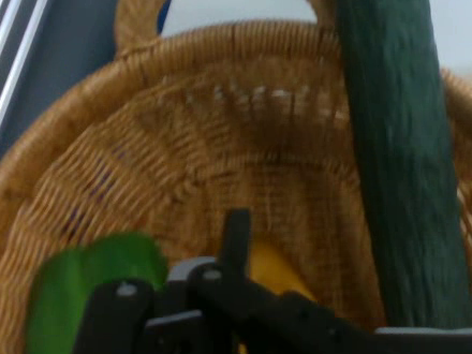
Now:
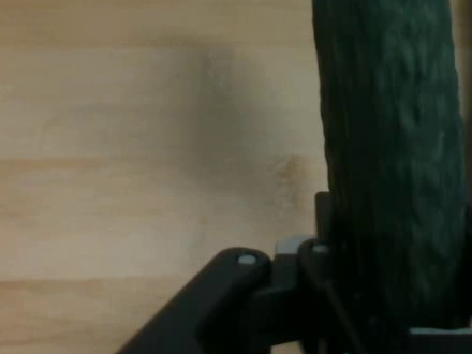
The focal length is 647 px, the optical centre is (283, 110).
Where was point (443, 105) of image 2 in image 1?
moved
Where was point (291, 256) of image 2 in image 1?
on the gripper
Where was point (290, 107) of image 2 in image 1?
out of view
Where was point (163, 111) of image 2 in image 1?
out of view
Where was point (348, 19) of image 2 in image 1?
moved
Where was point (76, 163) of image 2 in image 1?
out of view
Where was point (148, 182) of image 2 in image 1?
out of view
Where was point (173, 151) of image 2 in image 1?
out of view
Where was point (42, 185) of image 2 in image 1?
out of view
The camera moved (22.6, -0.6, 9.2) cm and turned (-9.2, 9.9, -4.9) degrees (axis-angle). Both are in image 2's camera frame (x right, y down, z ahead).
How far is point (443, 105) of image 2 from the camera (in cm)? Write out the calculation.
Same point in image 1: it moved, so can't triangulate
Estimated depth ≈ 13.0 cm
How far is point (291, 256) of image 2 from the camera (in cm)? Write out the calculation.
Same point in image 1: it moves with the camera, so can't triangulate
Estimated depth ≈ 14.1 cm
